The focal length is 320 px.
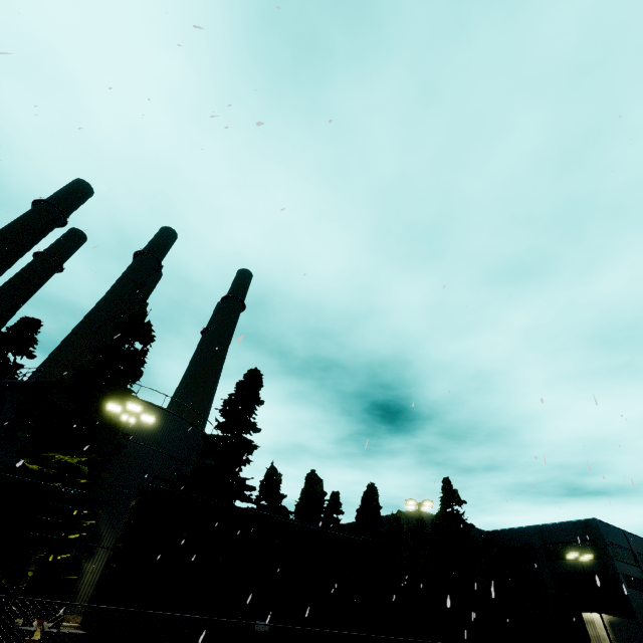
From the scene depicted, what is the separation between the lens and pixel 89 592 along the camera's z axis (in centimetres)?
1862

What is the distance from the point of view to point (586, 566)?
135 feet

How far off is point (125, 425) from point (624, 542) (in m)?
63.5

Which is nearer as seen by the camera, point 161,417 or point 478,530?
point 161,417

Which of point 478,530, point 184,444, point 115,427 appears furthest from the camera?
point 478,530

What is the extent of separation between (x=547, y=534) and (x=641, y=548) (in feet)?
44.7

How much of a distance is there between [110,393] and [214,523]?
560 inches

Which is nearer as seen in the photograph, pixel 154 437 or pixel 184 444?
pixel 154 437

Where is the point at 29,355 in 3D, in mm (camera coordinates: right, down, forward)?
(-24312, 2804, 26781)

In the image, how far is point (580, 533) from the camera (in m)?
43.1

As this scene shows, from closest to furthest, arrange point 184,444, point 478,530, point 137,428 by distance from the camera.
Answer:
point 137,428, point 184,444, point 478,530

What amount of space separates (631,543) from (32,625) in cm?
6630

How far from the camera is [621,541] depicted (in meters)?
43.7

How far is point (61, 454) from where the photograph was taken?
58.3 ft

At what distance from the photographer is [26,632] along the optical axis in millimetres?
7539

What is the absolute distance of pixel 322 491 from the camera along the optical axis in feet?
137

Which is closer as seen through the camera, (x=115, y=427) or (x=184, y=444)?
(x=115, y=427)

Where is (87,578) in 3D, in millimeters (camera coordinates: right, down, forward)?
(-13646, 14996, 18781)

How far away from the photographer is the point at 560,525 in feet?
148

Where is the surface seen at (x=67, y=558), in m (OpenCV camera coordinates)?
(-13.91, 12.97, 17.62)

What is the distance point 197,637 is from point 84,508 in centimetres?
1601

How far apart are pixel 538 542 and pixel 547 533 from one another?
5.81 ft

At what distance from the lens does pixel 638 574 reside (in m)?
41.6
